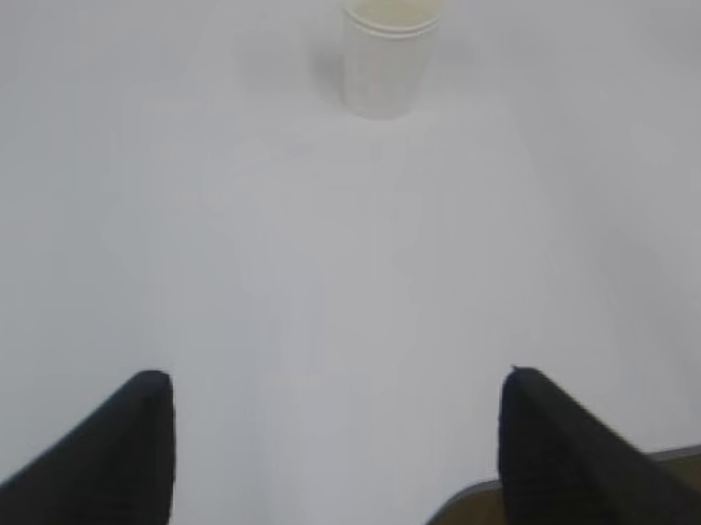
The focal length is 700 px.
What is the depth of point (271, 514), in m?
0.326
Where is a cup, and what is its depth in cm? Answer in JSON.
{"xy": [392, 2], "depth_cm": 47.7}
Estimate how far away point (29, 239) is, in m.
0.415
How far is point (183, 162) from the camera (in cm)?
46.1
